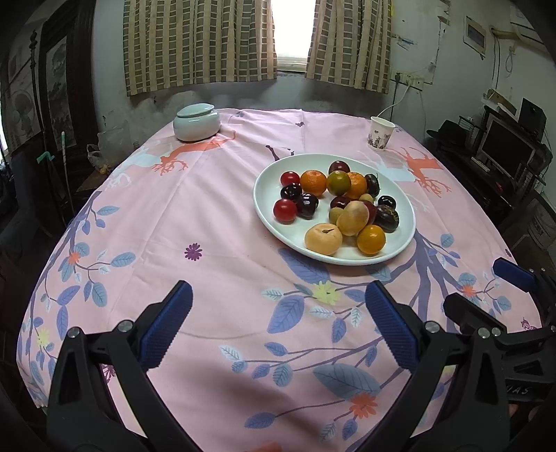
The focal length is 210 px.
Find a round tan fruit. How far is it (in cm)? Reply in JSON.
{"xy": [323, 239], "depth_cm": 24.2}
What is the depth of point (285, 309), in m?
0.213
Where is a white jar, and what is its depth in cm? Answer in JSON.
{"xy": [197, 121], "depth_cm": 49.1}
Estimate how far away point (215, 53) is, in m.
0.812
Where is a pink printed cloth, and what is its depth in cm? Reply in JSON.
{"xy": [278, 353], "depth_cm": 17.7}
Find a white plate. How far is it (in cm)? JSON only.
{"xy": [267, 187], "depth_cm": 33.8}
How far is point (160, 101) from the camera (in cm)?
103.4
